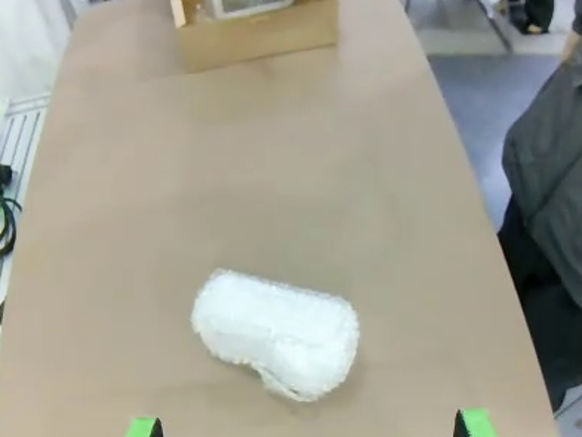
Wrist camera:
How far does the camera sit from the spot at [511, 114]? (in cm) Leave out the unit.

200.7

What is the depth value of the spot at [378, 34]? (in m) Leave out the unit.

0.849

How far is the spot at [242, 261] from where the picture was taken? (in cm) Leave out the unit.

60.6

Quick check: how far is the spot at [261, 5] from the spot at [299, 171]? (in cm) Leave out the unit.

36.6

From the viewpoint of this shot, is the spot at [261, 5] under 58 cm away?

No

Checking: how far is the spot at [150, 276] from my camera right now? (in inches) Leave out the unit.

23.7

